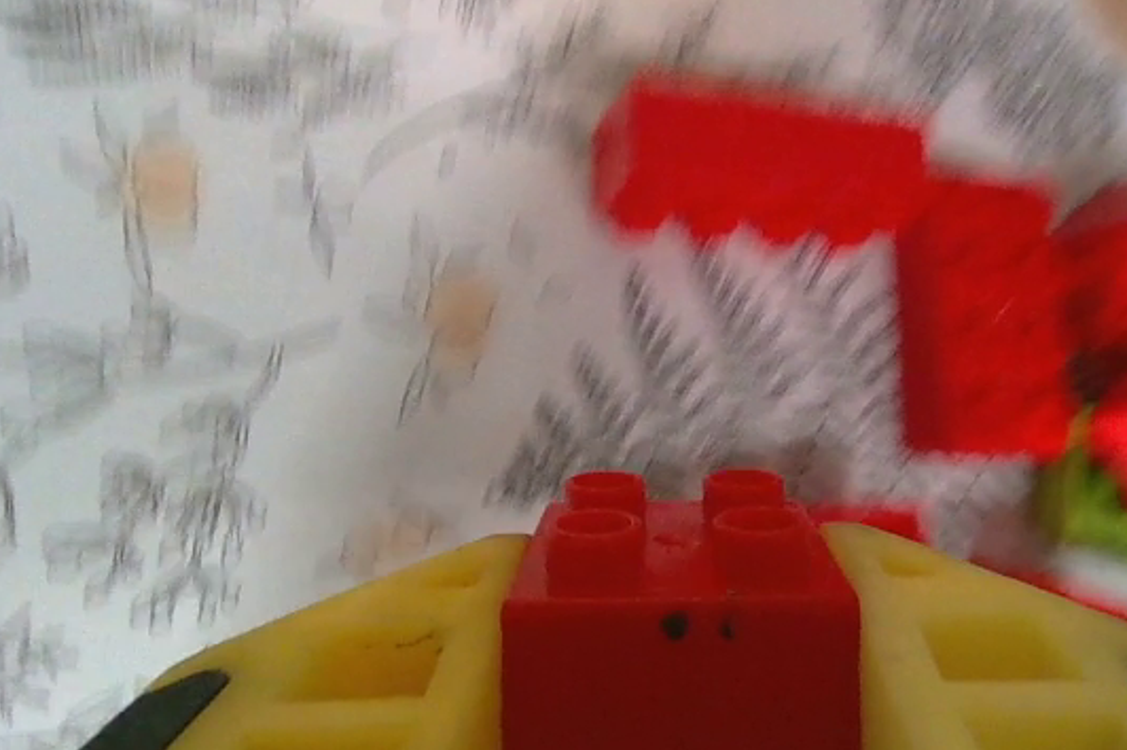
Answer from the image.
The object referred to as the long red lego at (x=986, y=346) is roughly 6 cm long.
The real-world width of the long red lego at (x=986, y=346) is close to 4 cm.
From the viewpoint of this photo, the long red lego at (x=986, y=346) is 18 cm away.
